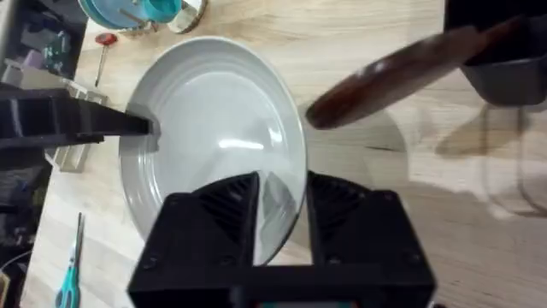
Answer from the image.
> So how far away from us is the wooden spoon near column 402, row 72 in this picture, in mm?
104 mm
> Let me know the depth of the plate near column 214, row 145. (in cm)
24.9 cm
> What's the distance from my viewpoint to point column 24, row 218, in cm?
272.1 cm
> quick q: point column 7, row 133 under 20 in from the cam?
Yes
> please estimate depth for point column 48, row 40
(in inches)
76.6 in
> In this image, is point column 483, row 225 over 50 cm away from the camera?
No
